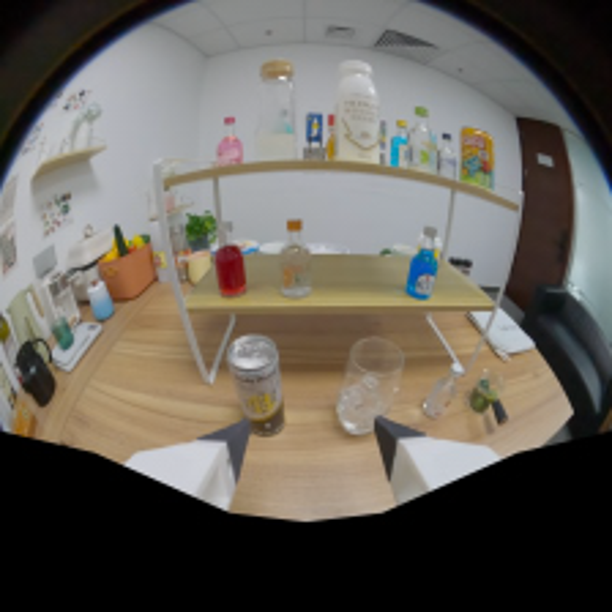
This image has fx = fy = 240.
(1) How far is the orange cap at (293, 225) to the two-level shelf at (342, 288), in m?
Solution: My estimate is 0.116m.
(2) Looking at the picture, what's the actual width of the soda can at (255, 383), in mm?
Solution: That'd be about 48mm.
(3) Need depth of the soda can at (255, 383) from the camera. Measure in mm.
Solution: Maybe 233mm.
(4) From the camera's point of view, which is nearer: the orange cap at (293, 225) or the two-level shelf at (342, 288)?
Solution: the orange cap
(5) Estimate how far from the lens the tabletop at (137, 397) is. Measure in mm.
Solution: I'd estimate 326mm.
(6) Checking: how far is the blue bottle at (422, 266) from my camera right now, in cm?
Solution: The depth is 28.4cm.
